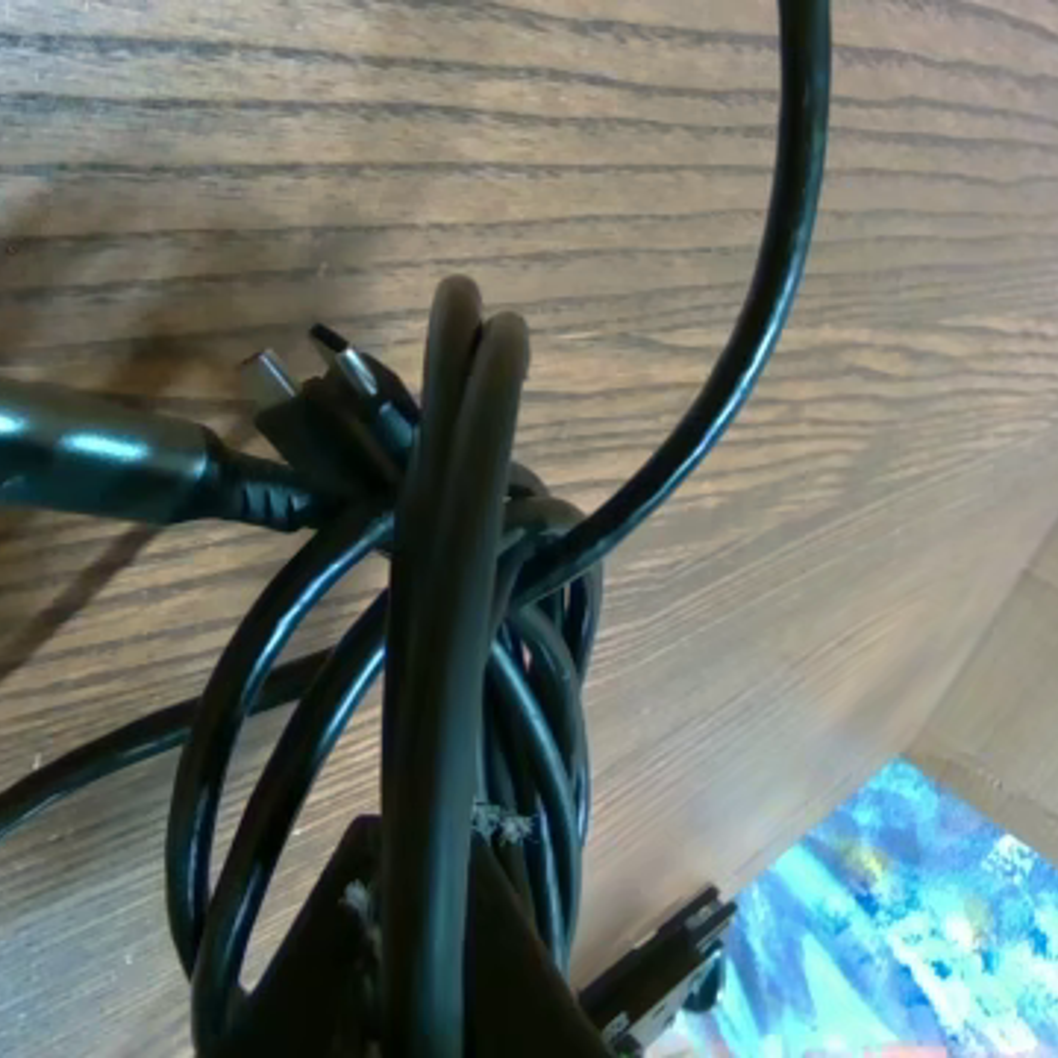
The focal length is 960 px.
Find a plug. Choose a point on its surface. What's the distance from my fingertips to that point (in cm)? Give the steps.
Where the fingertips would meet: pixel (422, 869), depth ≈ 9.5 cm
Plug: pixel (13, 442), depth ≈ 10.3 cm
Forward = object depth - fingertip depth = 10.3 - 9.5 = 0.8 cm
Right of the fingertips ≈ -4.4 cm
Down from the fingertips ≈ -4.3 cm
Total distance = √(forward² + right² + down²) = √(0.8² + (-4.4)² + (-4.3)²) = 6.2 cm
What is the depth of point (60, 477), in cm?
10.8
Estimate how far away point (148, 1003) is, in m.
0.210
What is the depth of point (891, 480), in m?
0.392
